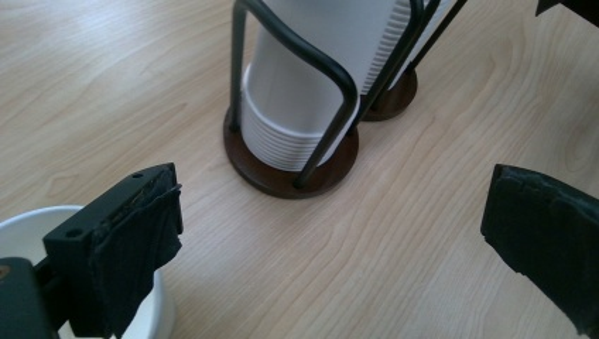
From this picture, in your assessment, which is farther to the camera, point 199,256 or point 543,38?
point 543,38

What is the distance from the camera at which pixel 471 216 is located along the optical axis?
0.819 feet

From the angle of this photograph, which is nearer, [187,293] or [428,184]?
[187,293]

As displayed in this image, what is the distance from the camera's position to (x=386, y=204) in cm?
24.0

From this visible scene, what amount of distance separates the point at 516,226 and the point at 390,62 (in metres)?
0.134

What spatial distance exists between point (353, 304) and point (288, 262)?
51mm

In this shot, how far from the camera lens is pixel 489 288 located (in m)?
0.226

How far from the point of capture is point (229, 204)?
217mm

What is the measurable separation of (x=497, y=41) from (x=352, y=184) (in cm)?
28.3

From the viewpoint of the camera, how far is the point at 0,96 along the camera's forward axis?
0.726ft

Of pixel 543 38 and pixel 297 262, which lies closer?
pixel 297 262

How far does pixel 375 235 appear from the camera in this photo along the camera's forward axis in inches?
8.93

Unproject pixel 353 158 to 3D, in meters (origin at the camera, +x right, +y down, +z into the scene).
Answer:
(0.042, -0.008, 0.240)

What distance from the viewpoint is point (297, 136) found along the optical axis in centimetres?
18.1

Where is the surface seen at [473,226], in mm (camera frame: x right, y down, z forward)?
(141, 46, 246)

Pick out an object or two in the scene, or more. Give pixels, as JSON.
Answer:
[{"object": "single white cup", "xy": [27, 233]}]

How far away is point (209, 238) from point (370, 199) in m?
0.122

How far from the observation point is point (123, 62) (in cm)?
25.3
